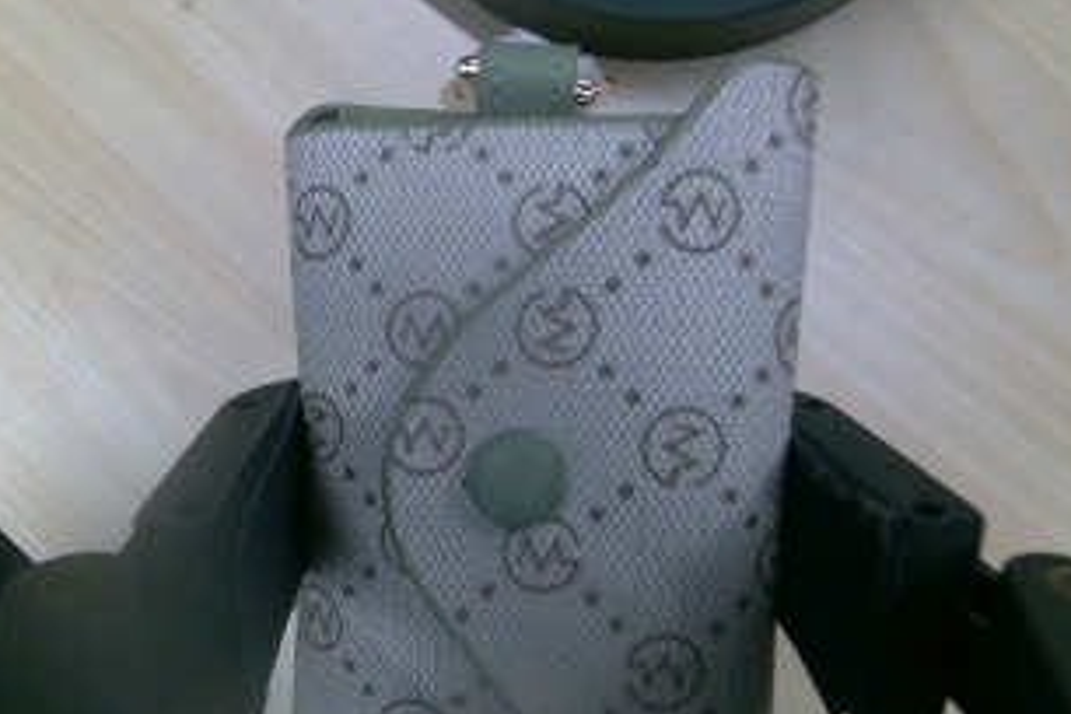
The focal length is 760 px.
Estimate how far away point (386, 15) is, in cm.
18.8
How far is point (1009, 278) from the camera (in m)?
0.176
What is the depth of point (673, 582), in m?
0.079
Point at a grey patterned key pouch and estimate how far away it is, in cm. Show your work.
Position in the image: (547, 260)
Edges: (309, 427), (789, 427)
Apparent span = 789 - 309 = 480 px
True span: about 5.2 cm
Depth = focal length * true span / apparent span = 760 * 5.2 / 480 = 8.2 cm
